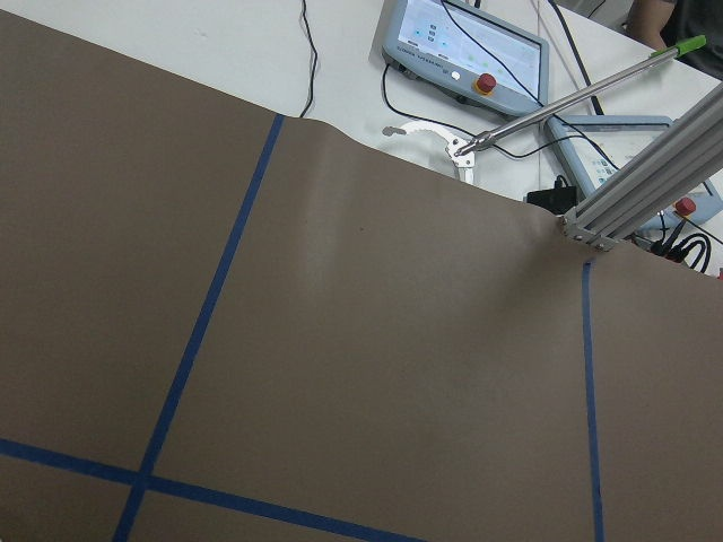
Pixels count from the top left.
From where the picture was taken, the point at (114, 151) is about 0.506 meters away.
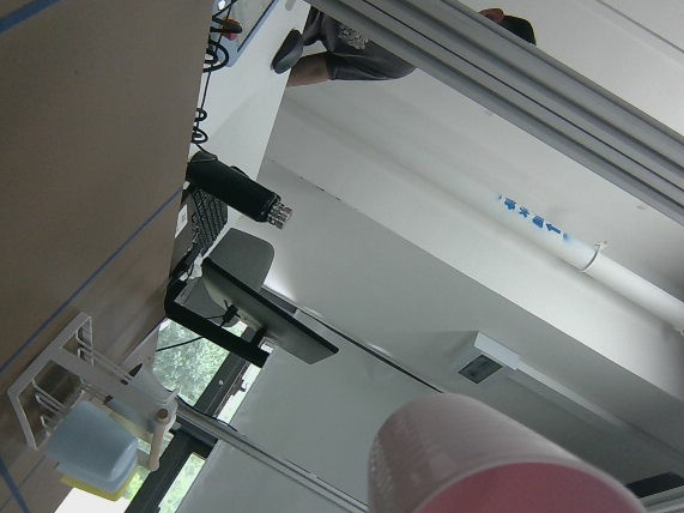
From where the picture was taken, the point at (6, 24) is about 0.351 meters away.
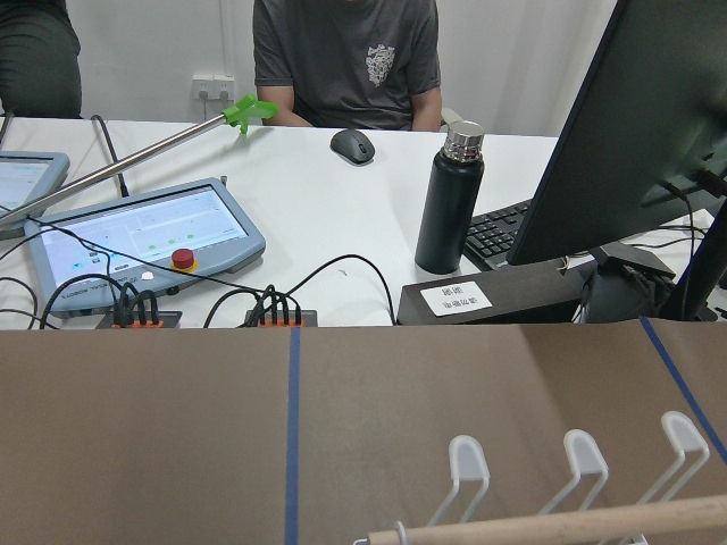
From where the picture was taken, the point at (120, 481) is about 0.414 meters away.
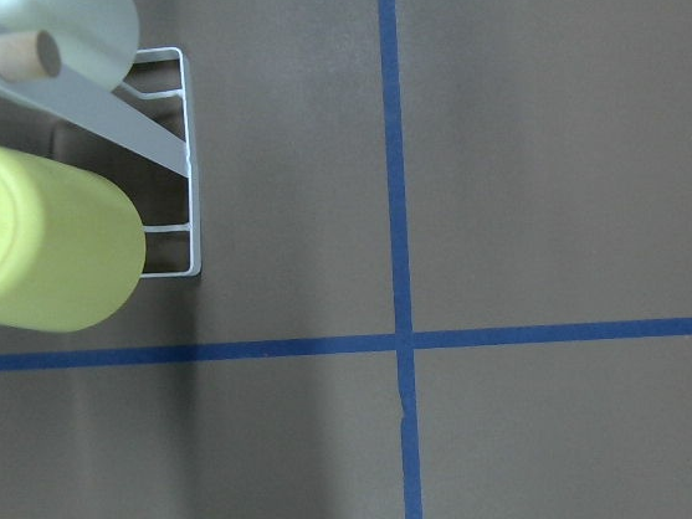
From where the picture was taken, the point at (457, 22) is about 0.335 meters away.
